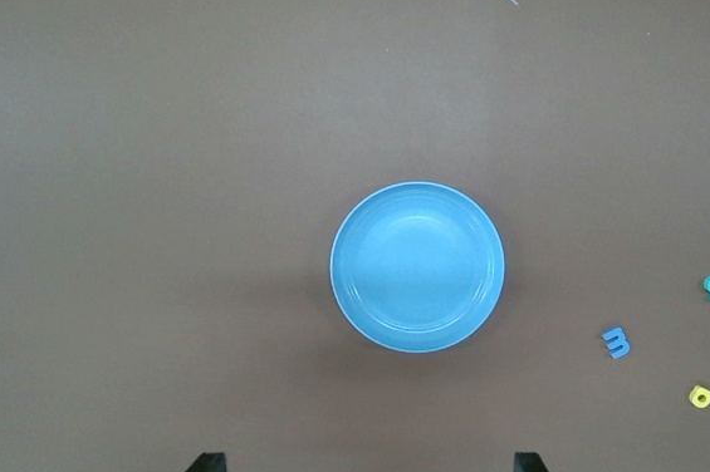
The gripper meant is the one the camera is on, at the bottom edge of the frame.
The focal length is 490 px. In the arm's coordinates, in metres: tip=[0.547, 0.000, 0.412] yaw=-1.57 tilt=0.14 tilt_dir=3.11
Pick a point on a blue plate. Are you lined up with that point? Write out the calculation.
Blue plate: pixel (416, 251)
Spot straight below the gripper: (394, 251)
Gap right in the image: about 0.026 m
Gap up in the image: about -0.001 m
Image right, in the arm's axes = (cos(yaw), sin(yaw)) = (cos(-1.57), sin(-1.57)) = (0.001, -1.000)
Image up, in the arm's axes = (-sin(yaw), cos(yaw)) = (1.000, 0.001)
Move = gap right * image right + gap up * image up = 0.026 * (0.001, -1.000) + (-0.001) * (1.000, 0.001) = (-0.001, -0.026) m
Goal = tip + move = (0.547, 0.000) + (-0.001, -0.026) = (0.546, -0.026) m
Distance to move = sqrt((-0.001)^2 + (-0.026)^2) = 0.026 m
Lined up (within 0.02 m)? 0.026 >= 0.02, so no
